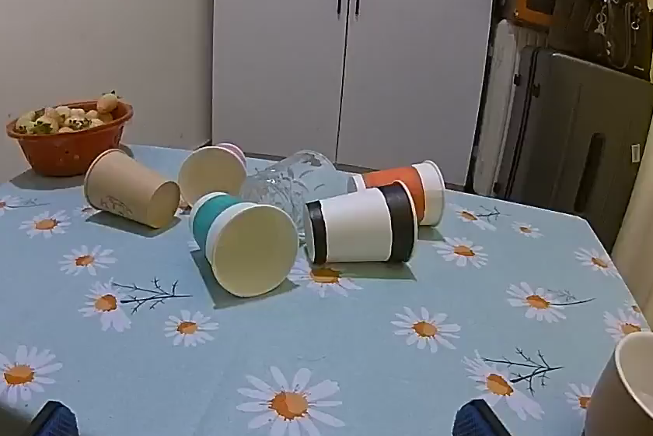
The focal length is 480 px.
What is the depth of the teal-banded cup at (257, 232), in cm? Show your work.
True size ≈ 7.4 cm
Edge pixels: (205, 259), (289, 216)
Size in pixels = √((289 - 205)² + (259 - 216)²) = 94 px
Distance from the camera = focal length · true size / size in pixels = 480 · 7.4 / 94 = 37.8 cm
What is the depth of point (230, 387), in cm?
30.1
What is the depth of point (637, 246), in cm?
97.7
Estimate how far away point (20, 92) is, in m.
0.883
